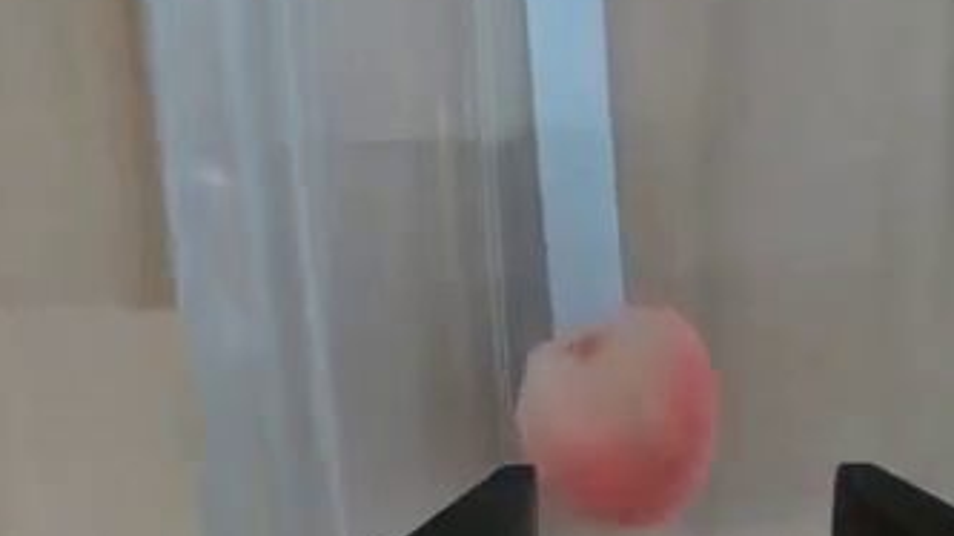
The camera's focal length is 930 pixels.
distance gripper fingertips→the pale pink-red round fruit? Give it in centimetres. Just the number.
4.2
